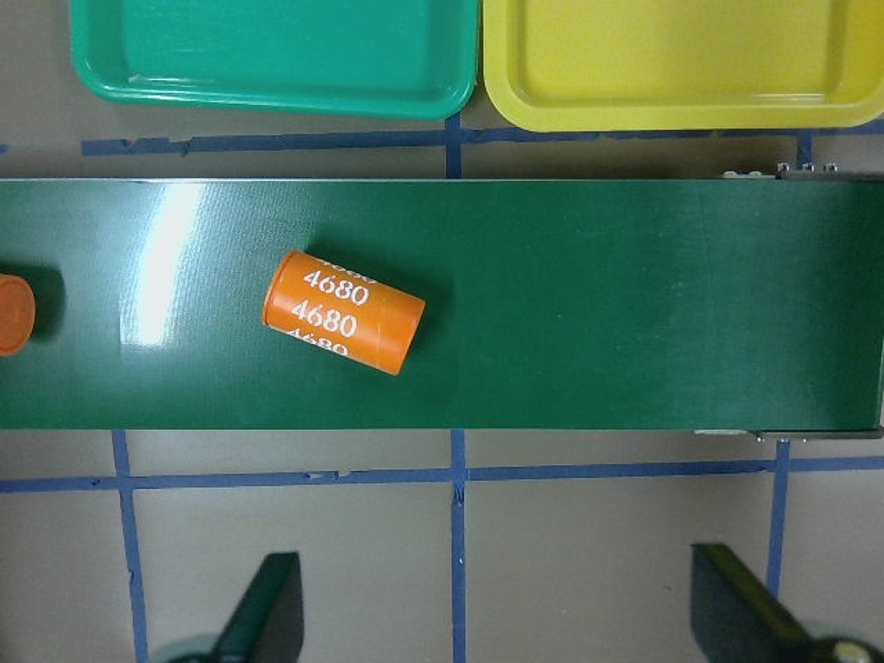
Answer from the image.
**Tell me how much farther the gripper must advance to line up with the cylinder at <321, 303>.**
Something like 195 millimetres.

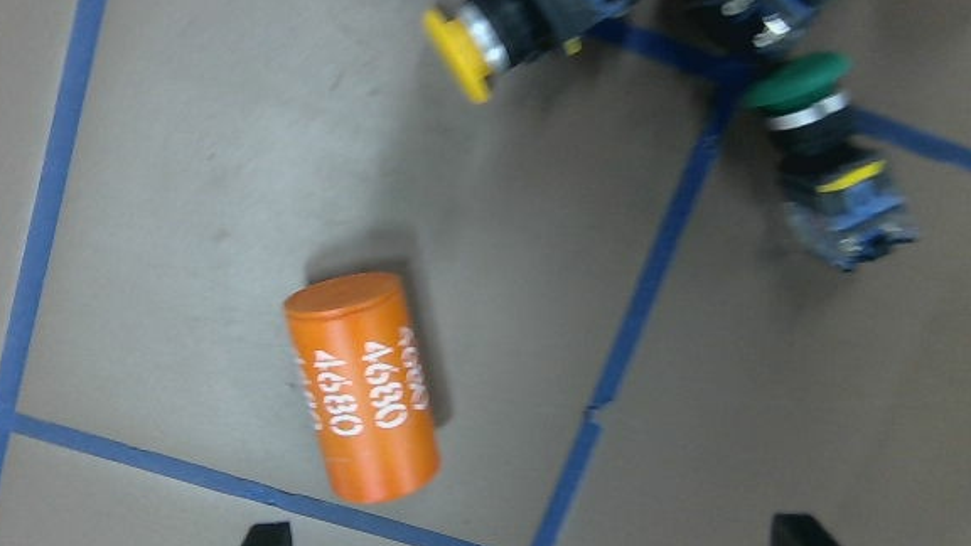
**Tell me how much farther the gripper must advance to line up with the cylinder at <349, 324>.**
Something like 130 millimetres.

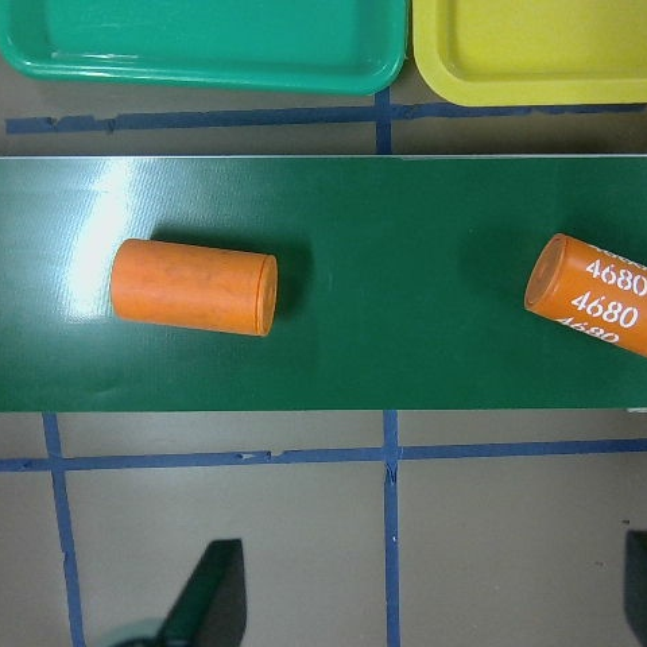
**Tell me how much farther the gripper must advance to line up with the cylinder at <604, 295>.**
Something like 178 millimetres.

